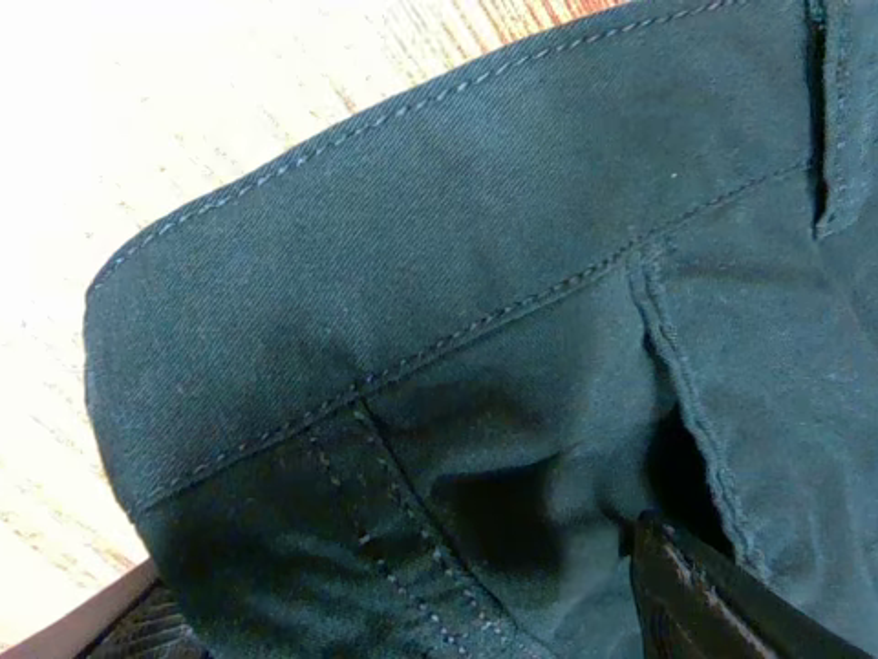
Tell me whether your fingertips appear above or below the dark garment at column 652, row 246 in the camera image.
In the camera image, the fingertips are below the dark garment at column 652, row 246.
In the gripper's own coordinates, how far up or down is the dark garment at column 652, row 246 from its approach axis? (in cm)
The up/down offset of the dark garment at column 652, row 246 from the tool axis, in the gripper's frame, is 4.1 centimeters up.
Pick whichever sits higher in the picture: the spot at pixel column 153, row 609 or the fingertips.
The fingertips are higher in the picture.
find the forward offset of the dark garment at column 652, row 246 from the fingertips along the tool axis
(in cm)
The forward distance from the fingertips along the gripper's axis to the dark garment at column 652, row 246 is 2.4 centimeters.
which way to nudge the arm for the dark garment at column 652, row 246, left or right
The lateral correction needed for the dark garment at column 652, row 246 is to the right.
